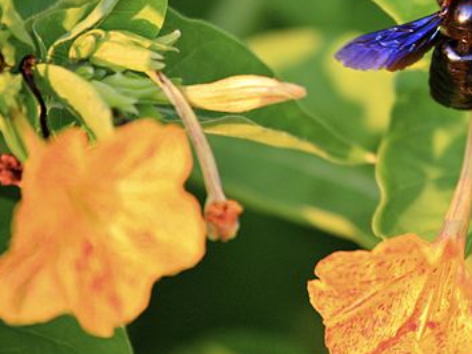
Prompt: Estimate, in the real 3D scene, the distance from the black bee at column 463, row 45 to the flower trumpet tube at column 207, row 165. Give it in metres. Leave out the unit.
Response: 0.048

Prompt: For this image, determine the depth of the flower trumpet tube at column 207, row 165. Give it in metres. Leave out the unit.
Response: 0.258

